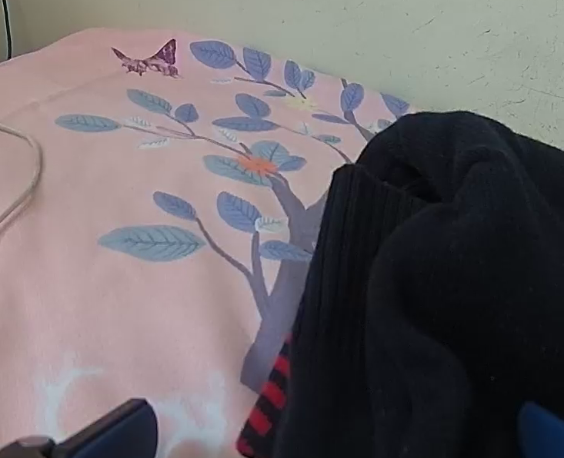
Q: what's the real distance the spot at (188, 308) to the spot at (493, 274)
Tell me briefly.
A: About 12 cm apart.
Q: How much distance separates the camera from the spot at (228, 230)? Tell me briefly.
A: Roughly 26 cm.
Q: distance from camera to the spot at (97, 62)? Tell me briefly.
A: Roughly 42 cm from the viewpoint.
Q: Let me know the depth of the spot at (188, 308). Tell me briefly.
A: 21 cm, roughly.
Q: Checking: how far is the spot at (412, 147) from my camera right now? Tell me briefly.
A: Somewhere near 17 cm.
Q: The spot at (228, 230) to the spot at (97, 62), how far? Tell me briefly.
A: 25 cm or so.
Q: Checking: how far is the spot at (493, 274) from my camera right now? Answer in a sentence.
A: It's 12 cm away.
